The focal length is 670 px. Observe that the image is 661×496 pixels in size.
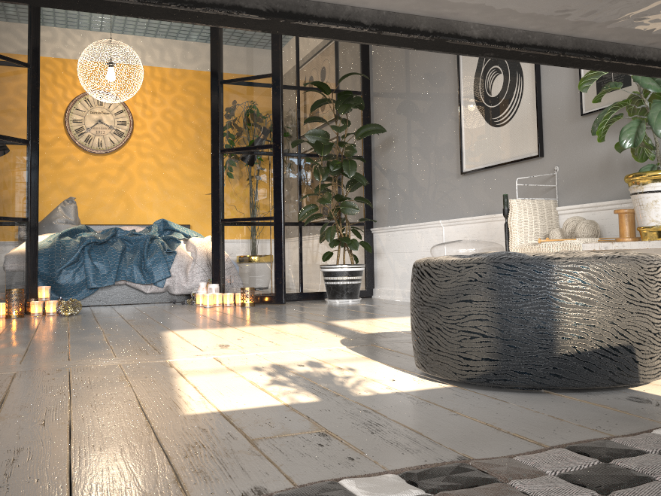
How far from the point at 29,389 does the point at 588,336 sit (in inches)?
58.6

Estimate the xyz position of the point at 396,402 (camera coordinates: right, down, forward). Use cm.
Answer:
(16, 36, 159)

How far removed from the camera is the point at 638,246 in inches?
106

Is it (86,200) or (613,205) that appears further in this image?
(86,200)

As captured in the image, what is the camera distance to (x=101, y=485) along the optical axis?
3.49 feet

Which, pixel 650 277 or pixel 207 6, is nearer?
pixel 207 6

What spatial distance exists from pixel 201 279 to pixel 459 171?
7.72 ft

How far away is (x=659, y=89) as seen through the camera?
2.43 m

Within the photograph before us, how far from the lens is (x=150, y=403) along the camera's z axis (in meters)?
1.67

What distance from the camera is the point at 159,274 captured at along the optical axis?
215 inches

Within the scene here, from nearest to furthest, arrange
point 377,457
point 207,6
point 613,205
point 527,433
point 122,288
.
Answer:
point 207,6 → point 377,457 → point 527,433 → point 613,205 → point 122,288

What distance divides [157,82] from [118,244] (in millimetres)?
2894

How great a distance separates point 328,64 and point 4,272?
9.89 feet

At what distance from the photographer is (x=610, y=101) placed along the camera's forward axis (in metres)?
3.18

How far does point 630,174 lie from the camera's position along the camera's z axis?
2.68 m

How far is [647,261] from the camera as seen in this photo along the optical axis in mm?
1684

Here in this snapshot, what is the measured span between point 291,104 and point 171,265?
1.66 m

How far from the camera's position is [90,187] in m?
7.47

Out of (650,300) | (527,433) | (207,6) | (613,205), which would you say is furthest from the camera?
(613,205)

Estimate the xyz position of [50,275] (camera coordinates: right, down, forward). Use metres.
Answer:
(-2.16, 0.21, 5.19)

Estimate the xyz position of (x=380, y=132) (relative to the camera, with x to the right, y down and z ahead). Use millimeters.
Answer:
(379, -884, 5034)

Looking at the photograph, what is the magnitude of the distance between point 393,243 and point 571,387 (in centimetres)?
382

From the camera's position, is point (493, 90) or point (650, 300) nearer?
point (650, 300)
